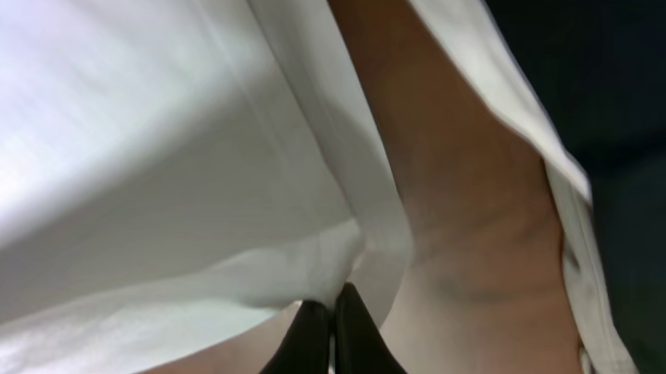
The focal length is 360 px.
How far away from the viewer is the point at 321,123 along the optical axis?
15.9 centimetres

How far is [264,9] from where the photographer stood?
5.48 inches

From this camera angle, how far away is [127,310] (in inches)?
7.24

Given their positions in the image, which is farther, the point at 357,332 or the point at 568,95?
the point at 568,95

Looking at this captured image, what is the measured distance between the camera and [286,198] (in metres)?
0.169

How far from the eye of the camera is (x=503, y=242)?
0.642 feet

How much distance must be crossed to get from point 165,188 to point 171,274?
4.6 cm

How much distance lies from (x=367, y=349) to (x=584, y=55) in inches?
5.75

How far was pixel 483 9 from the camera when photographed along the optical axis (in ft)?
0.456

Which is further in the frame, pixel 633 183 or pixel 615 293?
pixel 615 293

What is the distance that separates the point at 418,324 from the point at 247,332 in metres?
0.101

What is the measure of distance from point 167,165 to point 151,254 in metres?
0.049

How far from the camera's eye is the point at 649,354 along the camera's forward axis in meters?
0.206

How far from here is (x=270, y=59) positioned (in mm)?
147

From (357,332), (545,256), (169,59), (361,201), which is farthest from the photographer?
(545,256)

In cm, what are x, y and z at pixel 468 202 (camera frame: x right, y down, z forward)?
(7.0, 0.8, 18.4)

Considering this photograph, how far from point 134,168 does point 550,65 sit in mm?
185

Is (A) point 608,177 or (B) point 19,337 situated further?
(B) point 19,337

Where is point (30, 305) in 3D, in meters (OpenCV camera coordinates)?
(-0.155, 0.061, 0.179)

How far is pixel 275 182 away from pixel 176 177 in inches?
1.81

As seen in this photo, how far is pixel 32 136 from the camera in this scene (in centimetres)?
15.0

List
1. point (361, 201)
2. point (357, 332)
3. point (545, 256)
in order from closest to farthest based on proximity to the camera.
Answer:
point (357, 332), point (361, 201), point (545, 256)

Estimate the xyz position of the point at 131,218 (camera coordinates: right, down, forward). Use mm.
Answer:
(-97, 15, 169)
